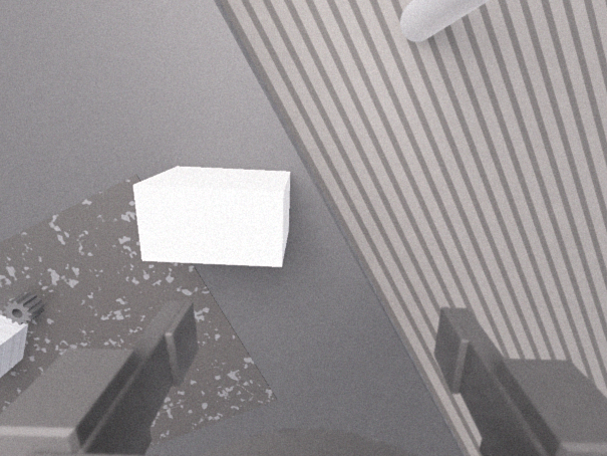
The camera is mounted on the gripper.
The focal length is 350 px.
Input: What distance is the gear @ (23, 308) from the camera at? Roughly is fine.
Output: Approximately 0.32 m
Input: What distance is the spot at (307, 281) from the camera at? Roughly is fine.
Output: Approximately 0.32 m
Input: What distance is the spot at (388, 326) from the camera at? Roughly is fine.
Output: Approximately 0.33 m
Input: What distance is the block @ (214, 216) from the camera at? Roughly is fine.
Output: Approximately 0.22 m
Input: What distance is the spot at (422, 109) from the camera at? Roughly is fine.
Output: Approximately 0.92 m
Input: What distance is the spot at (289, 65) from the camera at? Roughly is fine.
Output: Approximately 0.89 m
